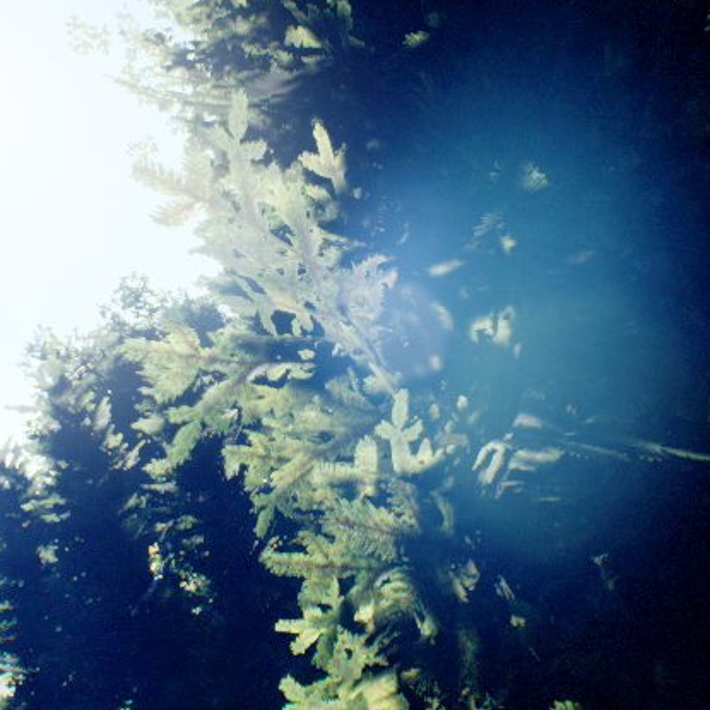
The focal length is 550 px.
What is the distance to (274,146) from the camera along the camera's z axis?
5951 mm

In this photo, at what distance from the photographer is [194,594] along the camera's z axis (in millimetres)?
20296

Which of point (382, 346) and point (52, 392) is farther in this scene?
point (52, 392)

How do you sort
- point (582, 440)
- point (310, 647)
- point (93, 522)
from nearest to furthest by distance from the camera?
point (582, 440), point (310, 647), point (93, 522)

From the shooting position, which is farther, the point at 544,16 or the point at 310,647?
the point at 310,647

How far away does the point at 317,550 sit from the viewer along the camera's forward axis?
5647mm

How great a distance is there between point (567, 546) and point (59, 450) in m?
21.9

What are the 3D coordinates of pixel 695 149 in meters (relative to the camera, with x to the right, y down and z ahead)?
(1.86, -1.15, 3.11)

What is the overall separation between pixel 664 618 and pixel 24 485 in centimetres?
2486

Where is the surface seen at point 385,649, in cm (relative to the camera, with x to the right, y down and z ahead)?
(26, 289, 603)

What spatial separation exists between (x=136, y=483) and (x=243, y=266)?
3791 centimetres

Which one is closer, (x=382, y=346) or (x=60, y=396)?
(x=382, y=346)

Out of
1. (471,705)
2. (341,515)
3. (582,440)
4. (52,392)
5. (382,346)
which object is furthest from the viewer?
(52,392)

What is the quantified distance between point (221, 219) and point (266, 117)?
10.9 ft

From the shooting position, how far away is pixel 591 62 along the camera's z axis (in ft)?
18.6

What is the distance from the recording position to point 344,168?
16.1 feet

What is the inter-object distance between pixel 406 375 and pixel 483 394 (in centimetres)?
118

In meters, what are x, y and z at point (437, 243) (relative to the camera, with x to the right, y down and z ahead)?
(0.71, -1.01, 4.88)

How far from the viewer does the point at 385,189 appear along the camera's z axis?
21.0ft

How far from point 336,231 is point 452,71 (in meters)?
2.90

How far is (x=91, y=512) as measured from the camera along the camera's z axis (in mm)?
20813

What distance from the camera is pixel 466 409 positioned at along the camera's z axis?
4434 millimetres

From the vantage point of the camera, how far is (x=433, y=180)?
23.2 ft
